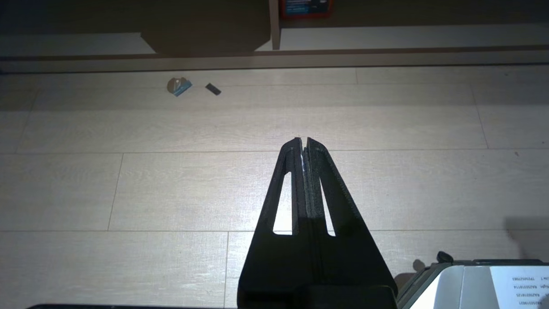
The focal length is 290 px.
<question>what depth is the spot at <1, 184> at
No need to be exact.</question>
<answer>74 centimetres</answer>
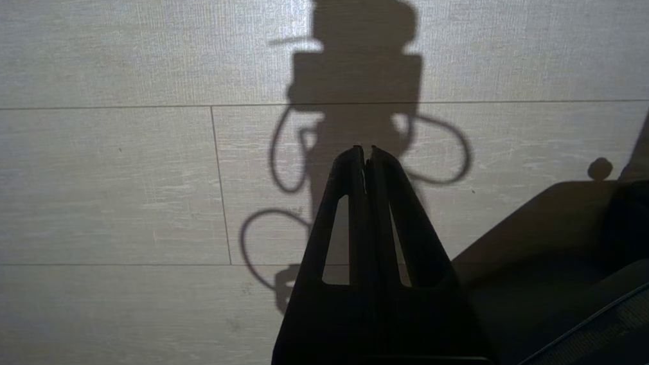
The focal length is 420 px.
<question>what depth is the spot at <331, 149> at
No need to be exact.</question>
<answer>45 centimetres</answer>
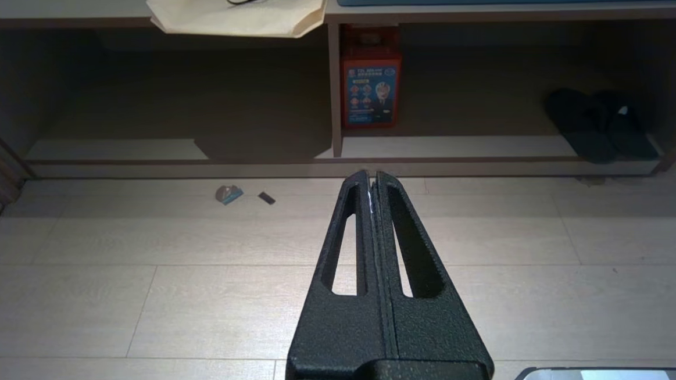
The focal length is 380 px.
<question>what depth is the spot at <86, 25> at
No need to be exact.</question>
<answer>68 centimetres</answer>
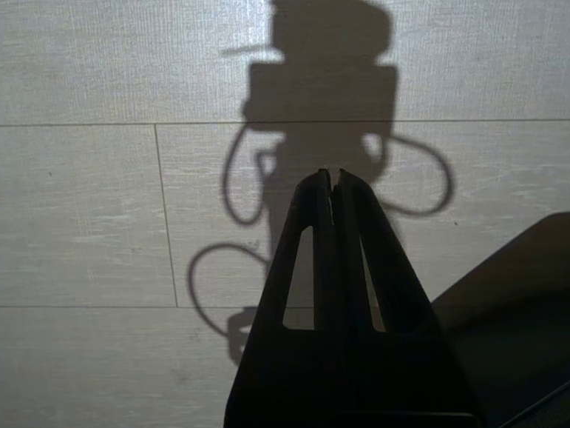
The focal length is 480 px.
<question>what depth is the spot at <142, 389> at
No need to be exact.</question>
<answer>56 centimetres</answer>
